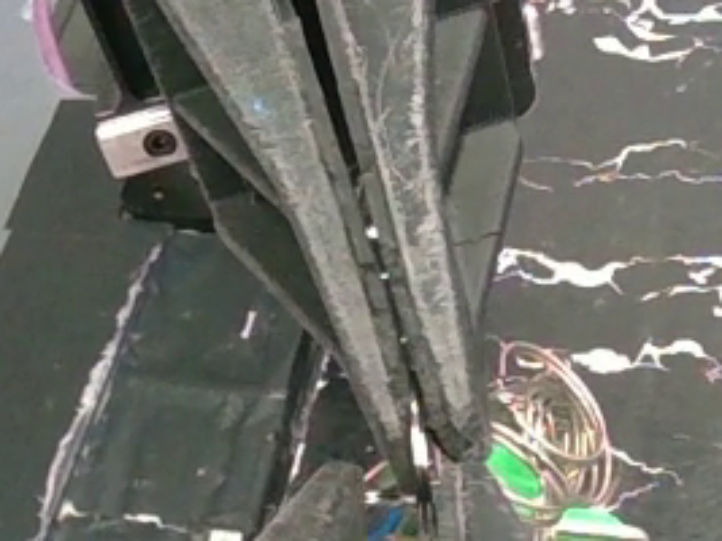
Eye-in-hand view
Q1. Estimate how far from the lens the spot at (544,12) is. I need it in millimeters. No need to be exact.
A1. 458

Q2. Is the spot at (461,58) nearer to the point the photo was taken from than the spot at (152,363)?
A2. Yes.

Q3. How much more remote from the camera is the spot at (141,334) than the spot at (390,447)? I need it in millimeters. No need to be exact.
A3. 260

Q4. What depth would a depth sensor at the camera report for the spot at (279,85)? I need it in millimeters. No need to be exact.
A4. 150

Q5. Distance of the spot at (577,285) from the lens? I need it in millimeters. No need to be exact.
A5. 383

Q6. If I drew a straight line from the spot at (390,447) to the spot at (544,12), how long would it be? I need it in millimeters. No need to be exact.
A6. 341

